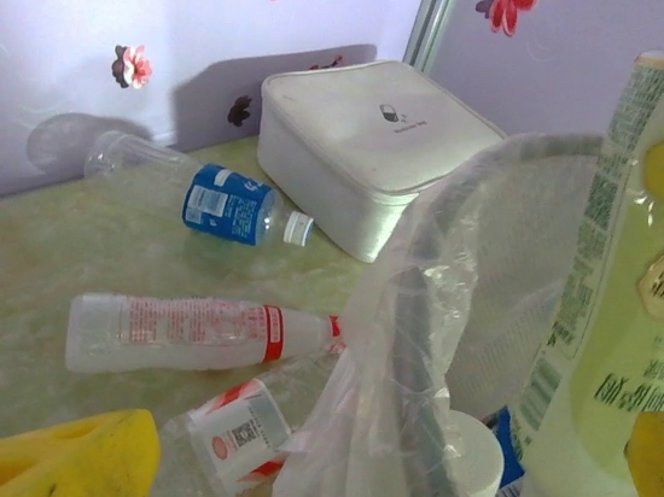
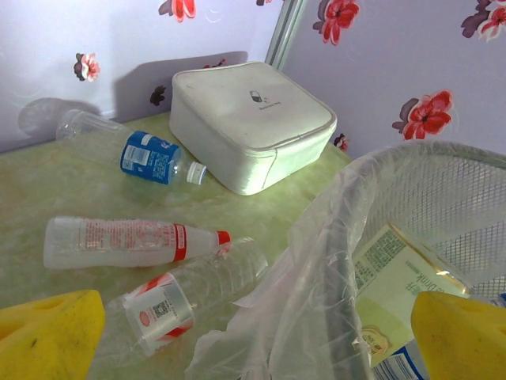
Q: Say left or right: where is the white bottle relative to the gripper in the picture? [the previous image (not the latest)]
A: left
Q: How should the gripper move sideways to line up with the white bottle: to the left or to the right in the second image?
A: left
